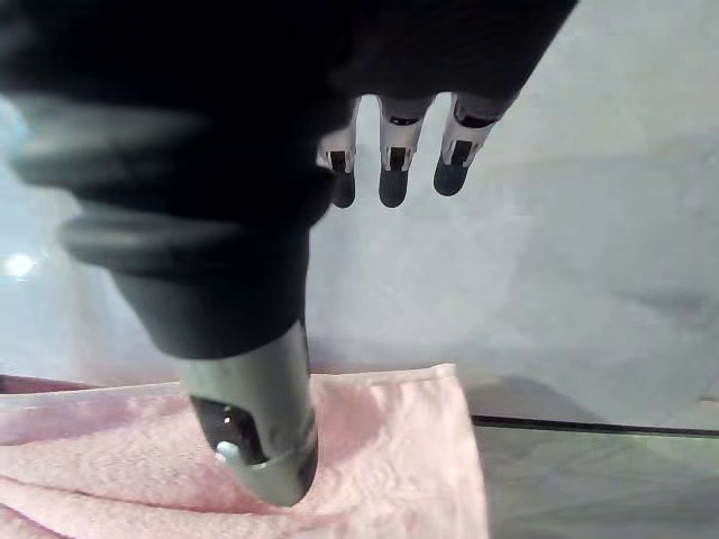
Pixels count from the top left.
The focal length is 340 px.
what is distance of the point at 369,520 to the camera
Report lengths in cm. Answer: The camera is 26.2 centimeters from the point at 369,520.
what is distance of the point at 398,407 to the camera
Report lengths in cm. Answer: The camera is 30.1 centimeters from the point at 398,407.
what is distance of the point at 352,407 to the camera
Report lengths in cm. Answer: The camera is 29.8 centimeters from the point at 352,407.
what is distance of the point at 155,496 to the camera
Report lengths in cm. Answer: The camera is 25.5 centimeters from the point at 155,496.
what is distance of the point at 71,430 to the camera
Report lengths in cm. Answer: The camera is 25.4 centimeters from the point at 71,430.
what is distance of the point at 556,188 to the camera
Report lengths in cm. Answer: The camera is 25.6 centimeters from the point at 556,188.
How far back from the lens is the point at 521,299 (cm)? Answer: I'd say 29.1 centimeters.
